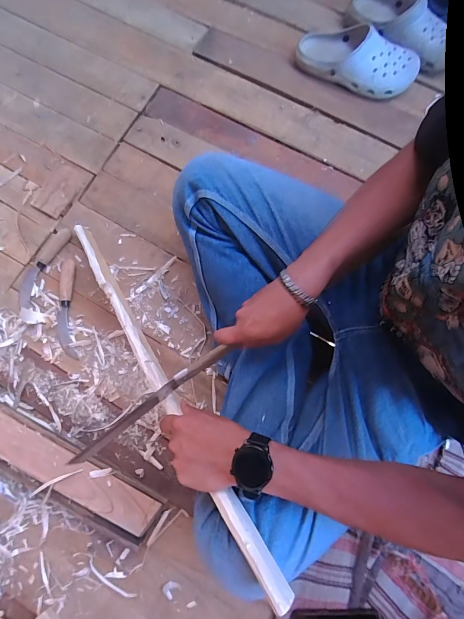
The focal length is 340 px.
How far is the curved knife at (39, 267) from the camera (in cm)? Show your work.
Edge pixels: (61, 229), (25, 323)
Actual size across the view ≈ 21.1 cm
Size in the image = √((61 - 25)² + (323 - 229)²) = 101 px
Depth = focal length × actual size / size in the image = 340 × 21.1 / 101 = 71.0 cm
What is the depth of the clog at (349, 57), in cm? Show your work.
Edge pixels: (303, 35), (413, 81)
Actual size across the view ≈ 27.8 cm
Size in the image = √((413 - 303)² + (81 - 35)²) = 119 px
Depth = focal length × actual size / size in the image = 340 × 27.8 / 119 = 79.4 cm
